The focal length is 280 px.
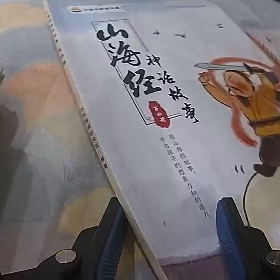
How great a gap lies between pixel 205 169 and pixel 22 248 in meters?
0.099

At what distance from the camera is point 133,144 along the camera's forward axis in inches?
5.54

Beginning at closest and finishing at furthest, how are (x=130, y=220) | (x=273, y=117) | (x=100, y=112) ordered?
(x=130, y=220)
(x=100, y=112)
(x=273, y=117)

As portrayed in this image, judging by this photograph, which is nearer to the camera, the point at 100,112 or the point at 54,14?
the point at 100,112

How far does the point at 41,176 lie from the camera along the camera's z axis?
0.131m

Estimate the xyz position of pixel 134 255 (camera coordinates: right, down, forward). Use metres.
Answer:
(-0.004, 0.053, 0.119)

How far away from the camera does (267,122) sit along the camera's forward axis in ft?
0.548

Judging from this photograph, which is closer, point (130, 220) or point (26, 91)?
point (130, 220)

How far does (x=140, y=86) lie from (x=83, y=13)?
8.7cm

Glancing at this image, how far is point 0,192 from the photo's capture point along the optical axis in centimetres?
12.2

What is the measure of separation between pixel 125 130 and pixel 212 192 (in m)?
0.055

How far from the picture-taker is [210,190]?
0.133 m

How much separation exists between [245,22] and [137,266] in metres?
0.263

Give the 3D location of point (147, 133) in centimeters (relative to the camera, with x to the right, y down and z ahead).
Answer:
(0.4, -0.4, 14.6)

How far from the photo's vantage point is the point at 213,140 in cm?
15.1

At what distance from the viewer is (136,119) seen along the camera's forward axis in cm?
14.9

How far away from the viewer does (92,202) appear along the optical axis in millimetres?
130

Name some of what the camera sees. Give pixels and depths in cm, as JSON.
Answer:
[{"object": "orange robe", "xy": [265, 109], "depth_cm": 17.4}, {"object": "cloud-patterned table", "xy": [31, 87], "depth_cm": 15.7}]
